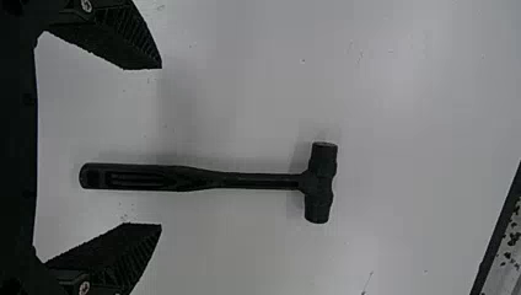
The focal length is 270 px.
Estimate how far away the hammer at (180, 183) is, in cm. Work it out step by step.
Physical span ≈ 20.0 cm
Edge pixels: (80, 183), (331, 183)
Apparent span = 331 - 80 = 251 px
Depth = focal length × physical span / apparent span = 270 × 20.0 / 251 = 21.5 cm
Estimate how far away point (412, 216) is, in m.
0.27
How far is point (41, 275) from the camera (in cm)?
10.2
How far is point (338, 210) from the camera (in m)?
0.26
